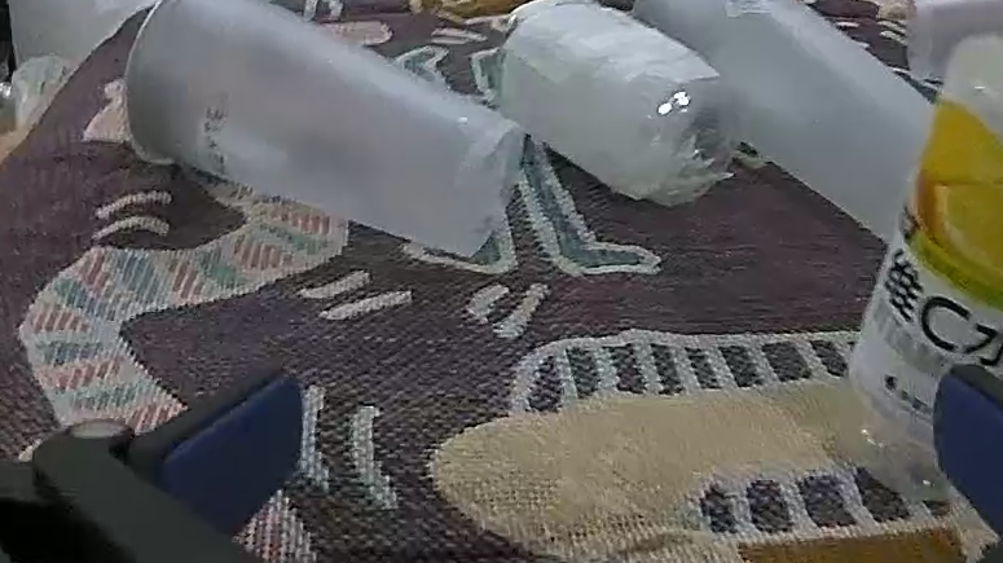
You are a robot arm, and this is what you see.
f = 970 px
Prompt: the cup at pixel (233,88) how wide
No need to be exact.
Response: 65 mm

Prompt: What's the length of the vector from the patterned cloth at pixel (601,421) to the cup at pixel (233,88)? No need to be exact.
Response: 189 mm

Prompt: So how far away from us is the cup at pixel (233,88) in this picture? No need to be exact.
Response: 348 mm

